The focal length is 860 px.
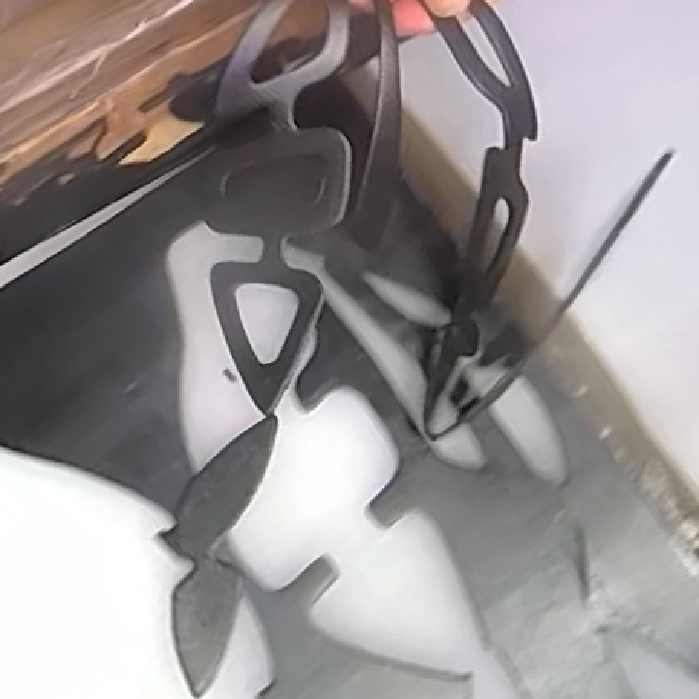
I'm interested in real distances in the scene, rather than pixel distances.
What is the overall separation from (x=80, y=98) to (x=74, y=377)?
12.1cm

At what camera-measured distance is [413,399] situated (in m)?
0.31

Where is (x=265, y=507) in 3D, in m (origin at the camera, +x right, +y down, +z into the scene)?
(-0.029, 0.054, 0.298)

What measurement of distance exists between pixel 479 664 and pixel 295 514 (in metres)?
0.08

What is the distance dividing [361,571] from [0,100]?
0.22 meters

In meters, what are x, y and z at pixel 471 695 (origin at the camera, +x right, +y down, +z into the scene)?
(0.040, 0.115, 0.295)

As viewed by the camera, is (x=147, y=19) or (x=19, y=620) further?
(x=147, y=19)

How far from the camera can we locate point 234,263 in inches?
11.94

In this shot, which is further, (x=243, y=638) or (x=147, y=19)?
(x=147, y=19)

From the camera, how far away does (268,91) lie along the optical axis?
27.9 cm

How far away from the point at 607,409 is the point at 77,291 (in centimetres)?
19.6

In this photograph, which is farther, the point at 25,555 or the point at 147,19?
the point at 147,19

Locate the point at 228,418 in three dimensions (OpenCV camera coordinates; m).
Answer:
(-0.042, 0.024, 0.300)

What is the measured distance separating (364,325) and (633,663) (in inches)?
5.73

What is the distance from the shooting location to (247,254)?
0.30 metres

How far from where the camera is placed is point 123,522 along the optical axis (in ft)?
0.96

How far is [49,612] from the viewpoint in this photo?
288 millimetres

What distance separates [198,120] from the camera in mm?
346

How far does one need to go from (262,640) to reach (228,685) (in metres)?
0.02

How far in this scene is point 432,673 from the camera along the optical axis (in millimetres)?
295

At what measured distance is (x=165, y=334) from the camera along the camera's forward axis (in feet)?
0.99
